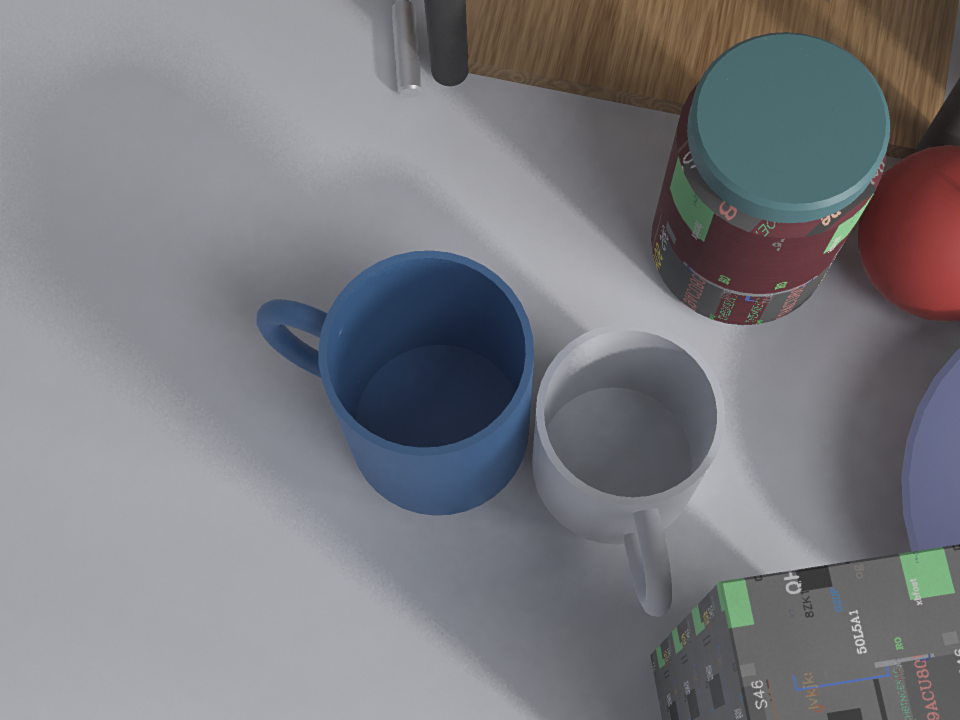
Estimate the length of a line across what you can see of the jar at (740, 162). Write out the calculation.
Actual size ≈ 7.6 cm
Edges: (677, 125), (851, 229)
Size in the image = √((851 − 677)² + (229 − 125)²) = 203 px
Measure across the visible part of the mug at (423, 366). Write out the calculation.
Actual size ≈ 7.9 cm
Edges: (341, 426), (518, 299)
Size in the image = √((518 − 341)² + (426 − 299)²) = 218 px
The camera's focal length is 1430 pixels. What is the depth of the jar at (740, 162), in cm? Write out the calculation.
Distance from the camera = focal length × actual size ÷ size in the image = 1430 × 7.6 ÷ 203 = 53.5 cm
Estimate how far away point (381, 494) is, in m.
0.61
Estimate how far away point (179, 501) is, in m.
0.61
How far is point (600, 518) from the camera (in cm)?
55.6
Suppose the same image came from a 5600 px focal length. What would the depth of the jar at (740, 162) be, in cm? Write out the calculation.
Distance from the camera = focal length × actual size ÷ size in the image = 5600 × 7.6 ÷ 203 = 209.7 cm
